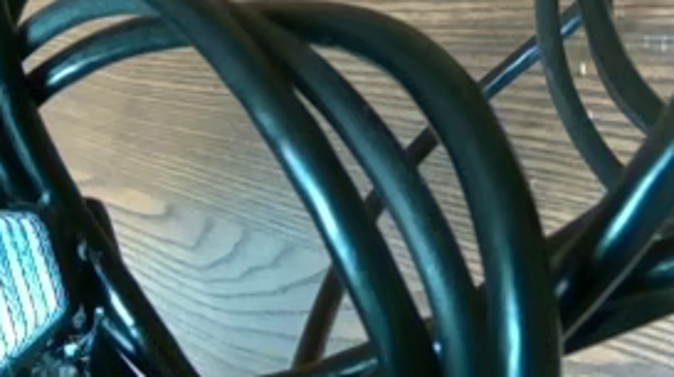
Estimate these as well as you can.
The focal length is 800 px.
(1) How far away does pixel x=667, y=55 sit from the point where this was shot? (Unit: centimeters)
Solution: approx. 19.5 centimeters
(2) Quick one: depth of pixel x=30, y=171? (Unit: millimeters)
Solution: approx. 107 millimeters
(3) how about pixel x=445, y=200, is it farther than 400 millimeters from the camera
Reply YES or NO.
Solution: NO
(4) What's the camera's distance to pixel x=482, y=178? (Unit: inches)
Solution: approx. 3.1 inches
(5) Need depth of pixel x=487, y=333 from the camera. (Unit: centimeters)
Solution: approx. 7.8 centimeters
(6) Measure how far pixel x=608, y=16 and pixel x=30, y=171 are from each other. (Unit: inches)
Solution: approx. 5.2 inches
